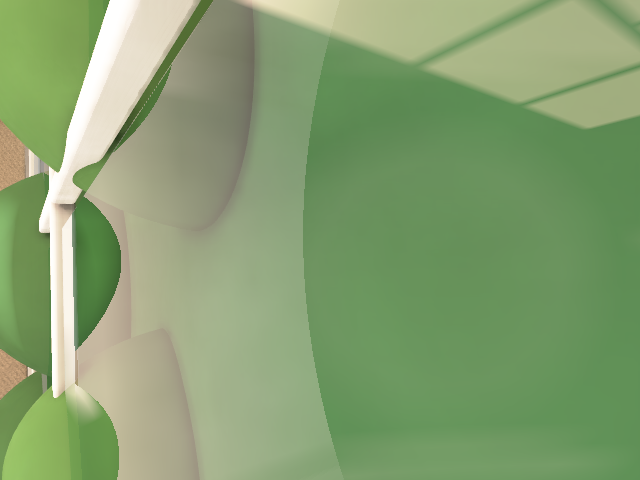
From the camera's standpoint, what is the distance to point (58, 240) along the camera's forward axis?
39.61 inches

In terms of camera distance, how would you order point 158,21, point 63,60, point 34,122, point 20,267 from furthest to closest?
point 20,267 → point 34,122 → point 63,60 → point 158,21

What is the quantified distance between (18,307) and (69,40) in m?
1.050

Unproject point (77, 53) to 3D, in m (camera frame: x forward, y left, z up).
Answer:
(0.646, 0.348, 0.268)

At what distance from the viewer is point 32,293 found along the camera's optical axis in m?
1.382

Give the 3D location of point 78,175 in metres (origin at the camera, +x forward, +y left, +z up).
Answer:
(0.778, 0.418, 0.112)

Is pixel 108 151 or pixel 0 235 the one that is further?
pixel 0 235

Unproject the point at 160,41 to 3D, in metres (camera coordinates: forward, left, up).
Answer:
(0.386, 0.137, 0.170)

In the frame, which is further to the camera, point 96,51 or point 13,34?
point 13,34

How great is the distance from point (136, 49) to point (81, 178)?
0.468m

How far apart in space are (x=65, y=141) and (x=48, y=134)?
0.104 ft

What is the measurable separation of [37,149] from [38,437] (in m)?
0.589

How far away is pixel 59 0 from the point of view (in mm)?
644

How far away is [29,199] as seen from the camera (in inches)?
59.15

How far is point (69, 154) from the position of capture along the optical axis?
2.256 ft

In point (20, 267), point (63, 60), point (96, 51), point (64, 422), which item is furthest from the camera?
point (20, 267)

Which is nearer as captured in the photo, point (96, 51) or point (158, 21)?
point (158, 21)

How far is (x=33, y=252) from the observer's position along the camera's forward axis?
4.633ft

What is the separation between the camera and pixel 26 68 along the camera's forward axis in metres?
0.661

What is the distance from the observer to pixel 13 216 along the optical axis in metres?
1.463

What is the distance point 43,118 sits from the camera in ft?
2.274

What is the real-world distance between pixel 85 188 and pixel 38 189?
88.1cm

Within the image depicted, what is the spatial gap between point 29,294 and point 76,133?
100.8 cm
